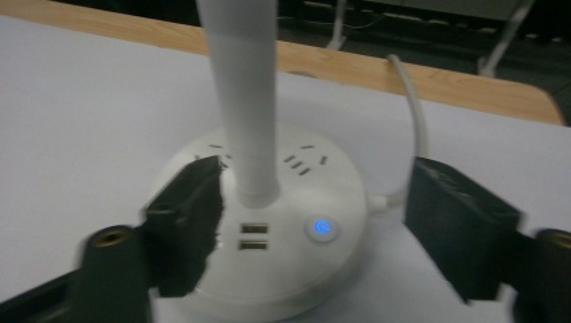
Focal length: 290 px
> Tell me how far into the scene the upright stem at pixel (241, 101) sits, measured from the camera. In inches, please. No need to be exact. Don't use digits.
Four inches.
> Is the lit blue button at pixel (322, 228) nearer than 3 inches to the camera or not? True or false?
False.
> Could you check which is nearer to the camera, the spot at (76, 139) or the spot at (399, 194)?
The spot at (399, 194).
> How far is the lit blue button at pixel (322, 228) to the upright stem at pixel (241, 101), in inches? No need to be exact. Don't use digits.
Three inches.
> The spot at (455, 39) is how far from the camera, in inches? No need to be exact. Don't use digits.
Seventy inches.
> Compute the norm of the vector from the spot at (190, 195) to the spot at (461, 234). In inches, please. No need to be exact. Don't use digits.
Three inches.
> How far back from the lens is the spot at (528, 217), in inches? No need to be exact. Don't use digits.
Seven inches.
